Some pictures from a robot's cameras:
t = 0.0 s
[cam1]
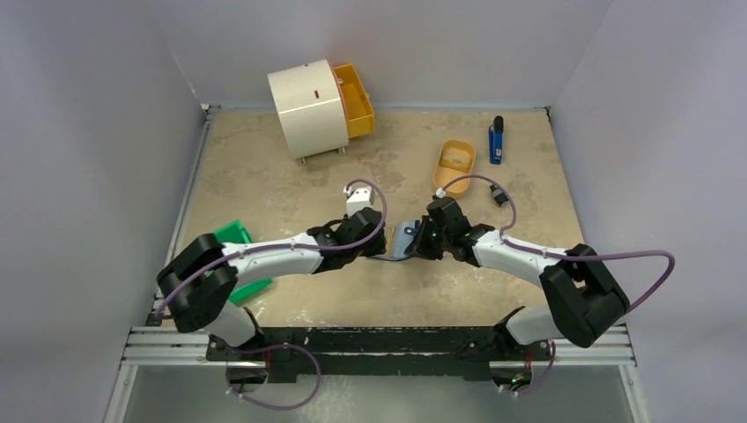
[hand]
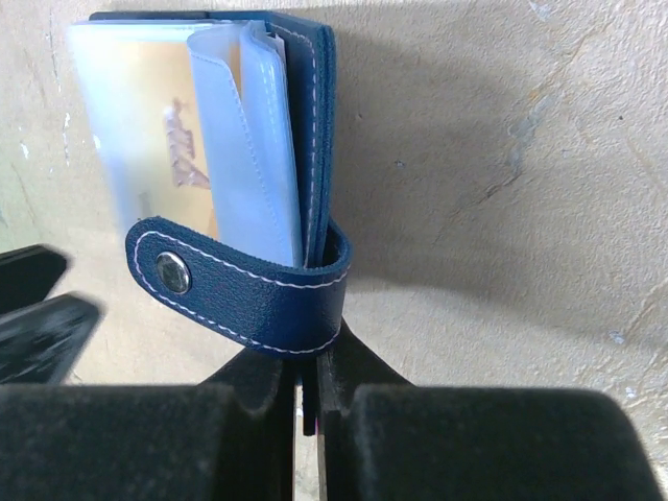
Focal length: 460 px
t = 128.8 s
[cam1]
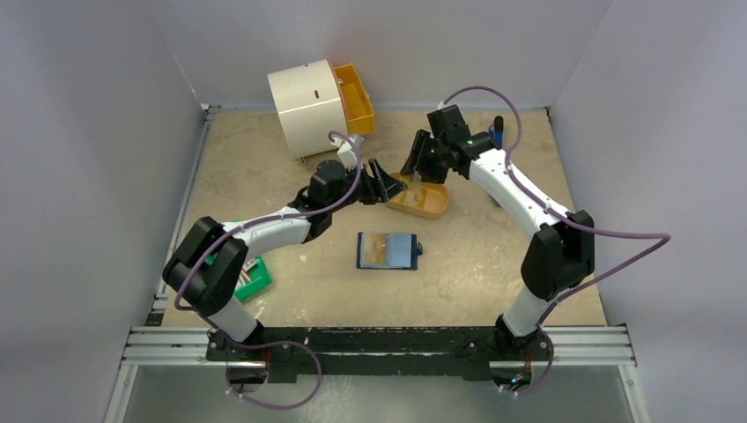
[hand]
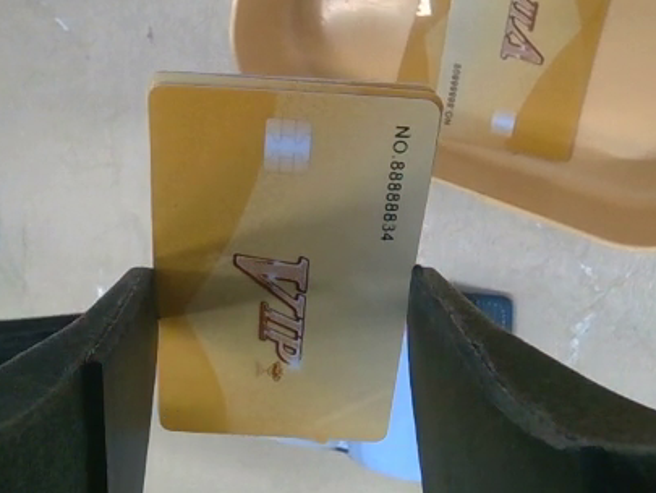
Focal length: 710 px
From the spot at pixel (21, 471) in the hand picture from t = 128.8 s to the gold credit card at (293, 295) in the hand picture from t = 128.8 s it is 0.084 m.
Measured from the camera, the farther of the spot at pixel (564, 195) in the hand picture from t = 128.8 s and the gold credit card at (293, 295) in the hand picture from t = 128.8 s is the spot at pixel (564, 195) in the hand picture from t = 128.8 s.
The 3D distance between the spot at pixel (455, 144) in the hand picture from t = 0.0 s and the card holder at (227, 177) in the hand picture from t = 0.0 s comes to 0.065 m.
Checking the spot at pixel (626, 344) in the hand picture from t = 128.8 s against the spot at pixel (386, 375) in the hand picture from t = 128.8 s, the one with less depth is the spot at pixel (386, 375) in the hand picture from t = 128.8 s.
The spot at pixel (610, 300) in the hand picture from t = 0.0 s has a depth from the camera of 0.128 m.
